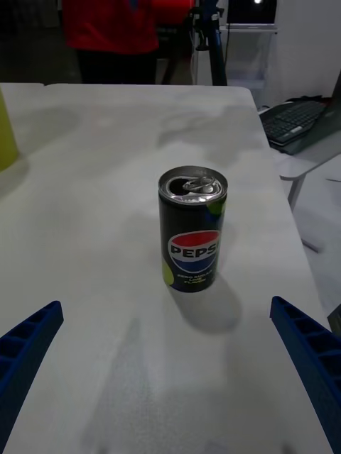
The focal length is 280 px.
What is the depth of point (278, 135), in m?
0.873
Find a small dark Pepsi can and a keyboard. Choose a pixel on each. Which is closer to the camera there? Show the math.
Small dark Pepsi can: pixel (192, 228), depth ~ 20.4 cm
Keyboard: pixel (298, 122), depth ~ 93.3 cm
Compare the depths: 20.4 < 93.3
Closer: small dark Pepsi can
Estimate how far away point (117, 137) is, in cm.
53.1
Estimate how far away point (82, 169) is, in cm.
44.2
